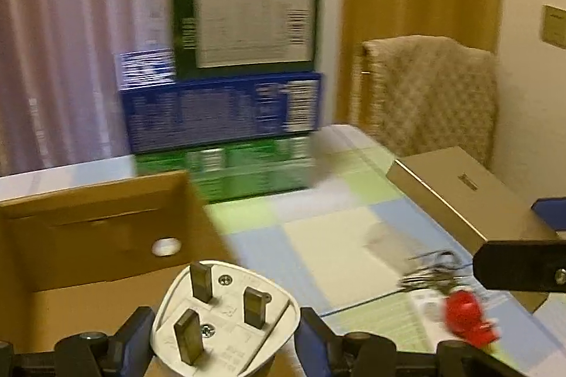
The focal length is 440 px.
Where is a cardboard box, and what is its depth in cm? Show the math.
Position in the image: (183, 114)
Opposite edges: (124, 121), (320, 97)
Size in the image = √((320 - 124)² + (121 - 97)²) = 197 px
Real size ≈ 27.2 cm
Depth = focal length · real size / size in the image = 440 · 27.2 / 197 = 60.8 cm
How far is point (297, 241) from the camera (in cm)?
57.5
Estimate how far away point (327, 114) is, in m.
0.924
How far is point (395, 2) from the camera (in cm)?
78.7
